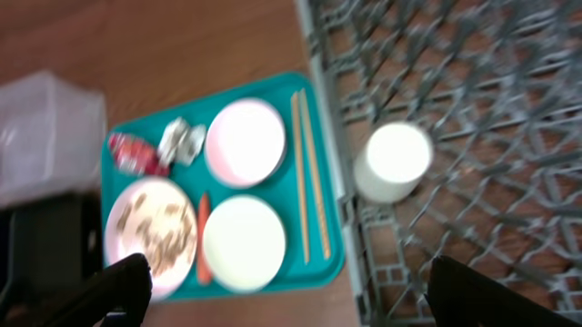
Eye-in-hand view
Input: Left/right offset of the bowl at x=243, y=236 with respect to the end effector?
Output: 62 millimeters left
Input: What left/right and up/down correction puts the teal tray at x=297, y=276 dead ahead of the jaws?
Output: 11 millimeters right, 238 millimeters down
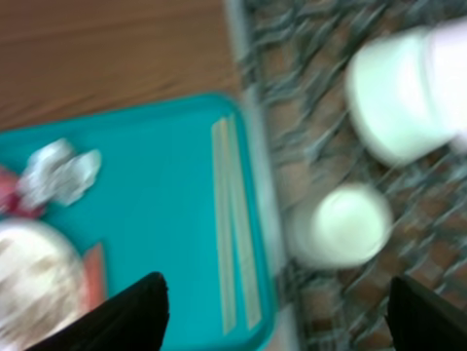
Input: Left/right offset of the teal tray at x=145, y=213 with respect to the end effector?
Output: 160 millimeters left
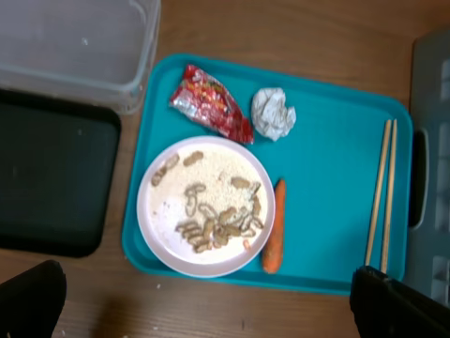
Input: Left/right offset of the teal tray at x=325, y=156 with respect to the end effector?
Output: 177 millimeters right
